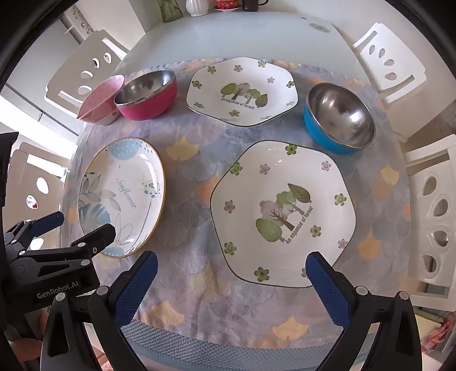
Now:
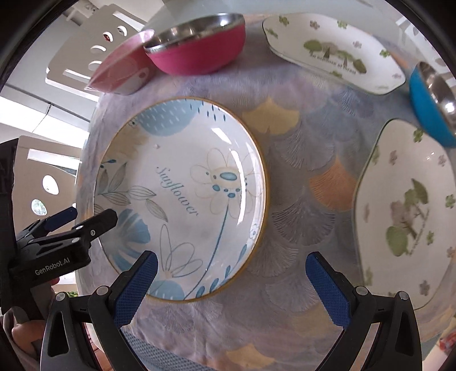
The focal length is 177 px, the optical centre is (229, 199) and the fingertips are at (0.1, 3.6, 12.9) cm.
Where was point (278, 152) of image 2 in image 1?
[181, 171]
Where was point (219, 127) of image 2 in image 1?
[149, 157]
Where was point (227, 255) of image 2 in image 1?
[147, 231]
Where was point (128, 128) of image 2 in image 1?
[103, 153]
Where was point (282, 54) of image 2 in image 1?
[192, 109]
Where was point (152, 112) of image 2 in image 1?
[117, 145]
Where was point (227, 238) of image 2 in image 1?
[148, 221]
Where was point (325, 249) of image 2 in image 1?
[204, 230]
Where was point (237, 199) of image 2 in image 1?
[155, 198]
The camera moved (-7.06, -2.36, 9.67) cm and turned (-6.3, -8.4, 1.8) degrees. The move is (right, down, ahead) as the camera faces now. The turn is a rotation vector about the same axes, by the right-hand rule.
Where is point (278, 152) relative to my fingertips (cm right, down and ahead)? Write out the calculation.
In image 1: (181, 171)
Lens distortion: too large to triangulate
Depth ≈ 13.1 cm
Right of the camera ≈ 3.9 cm
Down from the camera ≈ -3.7 cm
From the fingertips = (right, down, depth) - fingertips = (3.9, -3.7, 13.1) - (0.1, 3.6, 12.9) = (3.8, -7.3, 0.2) cm
Would closing now pinch that exact spot? no
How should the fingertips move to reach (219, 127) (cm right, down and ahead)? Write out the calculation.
In image 1: (149, 157)
Lens distortion: too large to triangulate
Depth ≈ 13.3 cm
Right of the camera ≈ -0.8 cm
Down from the camera ≈ -5.8 cm
From the fingertips = (right, down, depth) - fingertips = (-0.8, -5.8, 13.3) - (0.1, 3.6, 12.9) = (-0.9, -9.4, 0.4) cm
Would closing now pinch that exact spot? no
